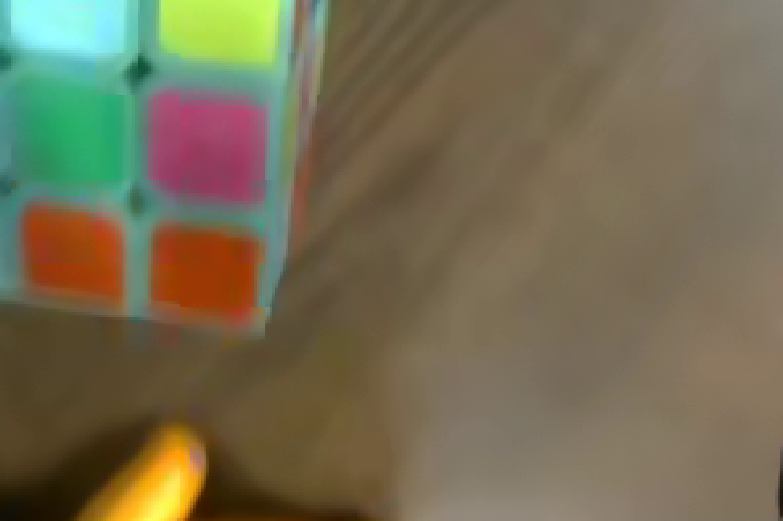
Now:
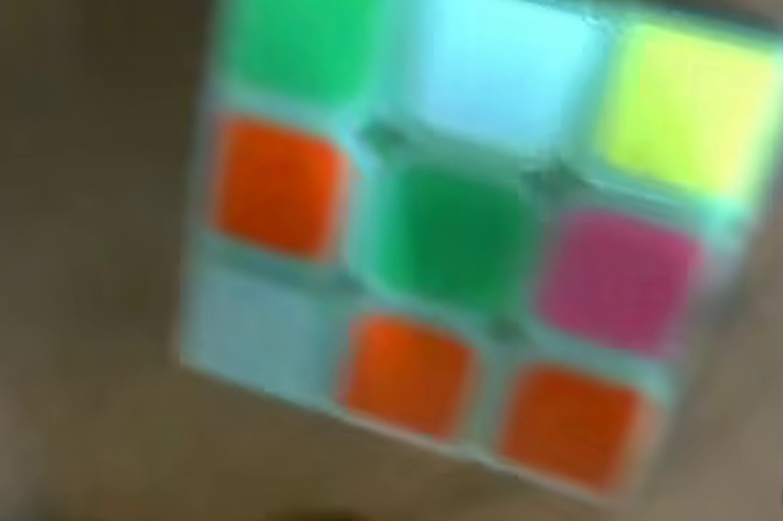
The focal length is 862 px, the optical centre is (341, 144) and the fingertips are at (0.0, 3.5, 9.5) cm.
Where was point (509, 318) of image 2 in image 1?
[135, 192]
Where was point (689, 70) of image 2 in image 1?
out of view
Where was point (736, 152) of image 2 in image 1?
[270, 29]
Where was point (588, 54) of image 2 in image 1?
out of view
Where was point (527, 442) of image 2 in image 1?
[173, 291]
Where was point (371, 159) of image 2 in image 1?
out of view
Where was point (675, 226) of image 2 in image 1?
[239, 95]
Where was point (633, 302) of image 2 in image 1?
[222, 162]
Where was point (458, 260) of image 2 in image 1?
[81, 150]
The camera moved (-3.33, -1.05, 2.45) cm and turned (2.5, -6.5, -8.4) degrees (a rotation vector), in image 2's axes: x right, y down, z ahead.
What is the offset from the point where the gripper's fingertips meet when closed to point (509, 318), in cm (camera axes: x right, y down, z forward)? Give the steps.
In image 1: (135, 192)
Lens distortion: small
With the camera's turn undone = (135, 192) rotated by (-2.5, 6.5, 8.4) degrees = (228, 205)
Disparity in x = 228 - 509 = -281 px
Pixels from centre = 228 - 341 = -113 px
Depth = (focal length * move right - pixels from centre * move ahead) / disparity = (862 * (-3.33) - (-113) * 2.45) / (-281) = (-2870.46 - (-276.85)) / (-281) = -2593.61 / (-281) = 9.2 cm
Right of the camera = (x - centre x) * depth / focal length = (509 - 341) * 9.2 / 862 = 1.8 cm
Down from the camera = (y - centre y) * depth / focal length = (318 - 144) * 9.2 / 862 = 1.9 cm
Offset = (right, down, depth) - fingertips = (1.8, 1.9, 9.2) - (0.0, 3.5, 9.5) = (1.8, -1.6, -0.3) cm
Between the fingers? maybe
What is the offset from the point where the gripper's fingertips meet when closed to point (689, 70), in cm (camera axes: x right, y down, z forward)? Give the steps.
In image 1: out of view, so can't triangulate
Depth ~ 7.9 cm
Right of the camera = (x - centre x) * depth / focal length = (689 - 341) * 7.9 / 862 = 3.2 cm
Down from the camera = (y - centre y) * depth / focal length = (70 - 144) * 7.9 / 862 = -0.7 cm
Offset = (right, down, depth) - fingertips = (3.2, -0.7, 7.9) - (0.0, 3.5, 9.5) = (3.2, -4.2, -1.6) cm
Between the fingers? no
